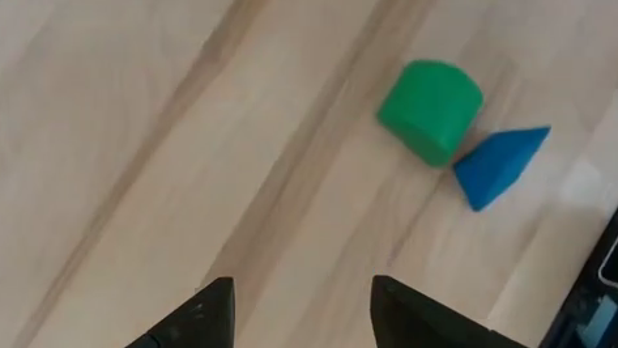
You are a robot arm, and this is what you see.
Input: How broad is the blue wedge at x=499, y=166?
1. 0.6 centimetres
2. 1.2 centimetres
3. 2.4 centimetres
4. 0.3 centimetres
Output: 3
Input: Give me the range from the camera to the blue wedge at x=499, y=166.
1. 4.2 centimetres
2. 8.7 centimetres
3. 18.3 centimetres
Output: 3
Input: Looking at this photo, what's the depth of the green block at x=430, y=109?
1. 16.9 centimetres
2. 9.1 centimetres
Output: 1
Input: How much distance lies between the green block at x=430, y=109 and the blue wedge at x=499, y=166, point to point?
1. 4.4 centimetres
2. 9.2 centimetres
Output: 1
